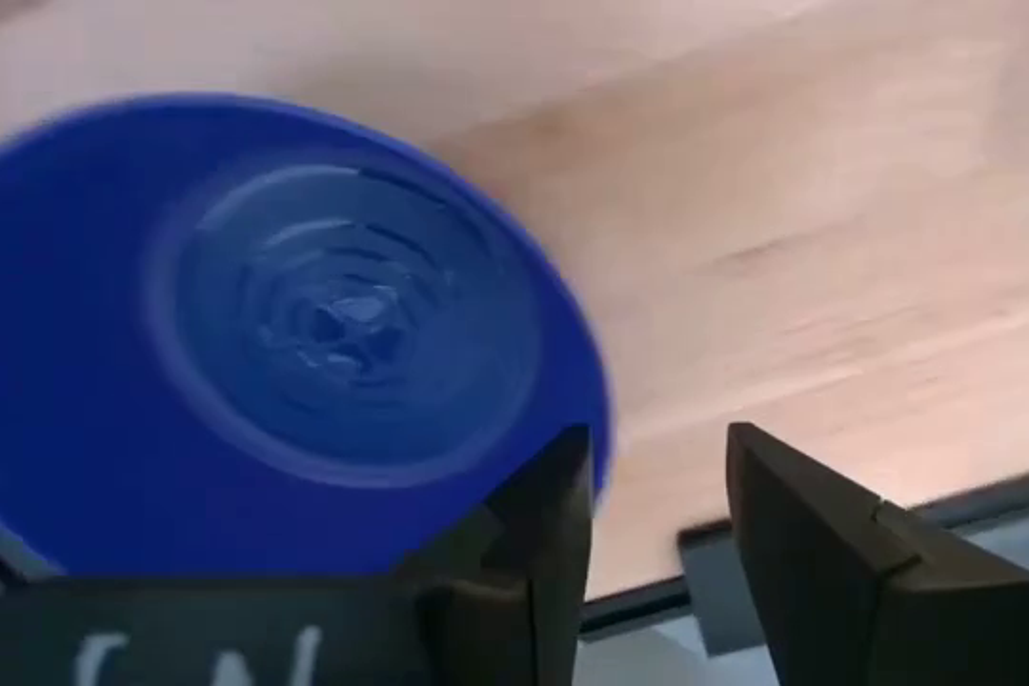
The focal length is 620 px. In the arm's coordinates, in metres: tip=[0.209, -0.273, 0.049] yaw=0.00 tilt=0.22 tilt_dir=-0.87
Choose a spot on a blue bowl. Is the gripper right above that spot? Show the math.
Blue bowl: pixel (279, 334)
Going straight down, the gripper lands at: (615, 314)
Offset right in the picture: about -0.083 m
Offset up in the picture: about 0.001 m
Picture right, in the arm's axes = (cos(yaw), sin(yaw)) = (cos(0.00), sin(0.00)) = (1.000, 0.000)
Picture up, in the arm's axes = (-sin(yaw), cos(yaw)) = (0.000, 1.000)
Move = offset right * picture right + offset up * picture up = -0.083 * (1.000, 0.000) + 0.001 * (0.000, 1.000) = (-0.083, 0.001) m
New position = tip + move = (0.209, -0.273) + (-0.083, 0.001) = (0.126, -0.272) m
Length of the move = sqrt((-0.083)^2 + 0.001^2) = 0.083 m
Lined up (within 0.02 m)? 0.083 >= 0.02, so no
